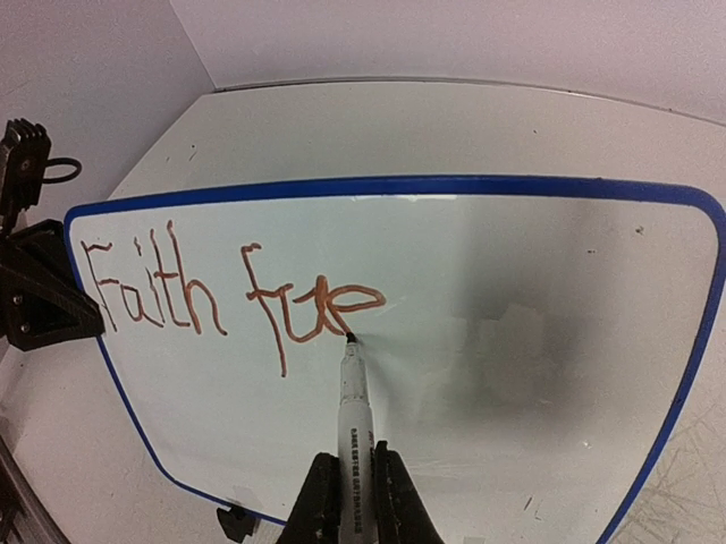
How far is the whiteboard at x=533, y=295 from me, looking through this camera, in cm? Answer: 11.1
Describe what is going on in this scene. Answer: A black gripper holds a white marker with its tip against a blue-rimmed whiteboard lying on a pale surface. Reddish-brown handwriting on the board reads "Faith" followed by what looks like "fue". Another black mechanical part is at the left edge.
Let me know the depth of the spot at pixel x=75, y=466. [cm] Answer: 30.3
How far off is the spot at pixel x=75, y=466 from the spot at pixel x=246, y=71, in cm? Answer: 72.6
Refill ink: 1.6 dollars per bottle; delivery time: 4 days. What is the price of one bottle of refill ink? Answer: One bottle of refill ink costs 1.6 dollars.
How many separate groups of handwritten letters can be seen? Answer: There are two groups of handwritten letters.
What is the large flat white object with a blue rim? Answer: It is a whiteboard.
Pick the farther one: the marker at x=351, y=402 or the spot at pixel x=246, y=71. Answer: spot at pixel x=246, y=71
